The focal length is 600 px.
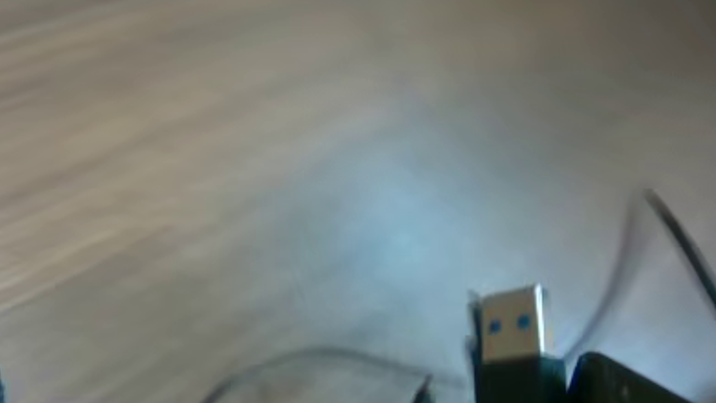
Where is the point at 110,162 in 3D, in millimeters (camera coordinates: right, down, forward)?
(-149, -24, 344)

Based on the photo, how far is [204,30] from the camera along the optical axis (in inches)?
15.76

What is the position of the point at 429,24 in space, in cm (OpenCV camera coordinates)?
(6.0, -15.1, 50.8)

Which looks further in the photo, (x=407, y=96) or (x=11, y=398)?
(x=407, y=96)

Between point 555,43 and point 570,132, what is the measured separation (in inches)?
3.72

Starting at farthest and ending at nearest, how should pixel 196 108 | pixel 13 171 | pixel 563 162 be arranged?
pixel 563 162 → pixel 196 108 → pixel 13 171

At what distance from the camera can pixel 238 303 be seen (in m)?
0.360

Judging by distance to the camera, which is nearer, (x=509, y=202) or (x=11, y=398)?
(x=11, y=398)

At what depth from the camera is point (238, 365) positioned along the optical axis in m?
0.349

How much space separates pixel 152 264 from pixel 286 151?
0.394 feet

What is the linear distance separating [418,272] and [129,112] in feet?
0.738

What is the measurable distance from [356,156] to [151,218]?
0.155m

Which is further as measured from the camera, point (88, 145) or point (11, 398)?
point (88, 145)

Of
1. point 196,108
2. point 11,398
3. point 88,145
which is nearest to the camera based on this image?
point 11,398

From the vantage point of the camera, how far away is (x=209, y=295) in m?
0.352

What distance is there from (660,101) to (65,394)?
0.603 metres

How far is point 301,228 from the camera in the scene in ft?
1.294

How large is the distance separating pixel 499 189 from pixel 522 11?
0.635 feet

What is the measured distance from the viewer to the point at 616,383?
89 mm

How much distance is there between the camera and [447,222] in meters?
0.456

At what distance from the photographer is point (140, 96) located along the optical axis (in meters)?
0.364

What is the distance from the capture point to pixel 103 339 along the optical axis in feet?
1.037

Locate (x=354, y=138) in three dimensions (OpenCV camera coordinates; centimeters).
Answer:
(-0.4, -4.7, 43.6)
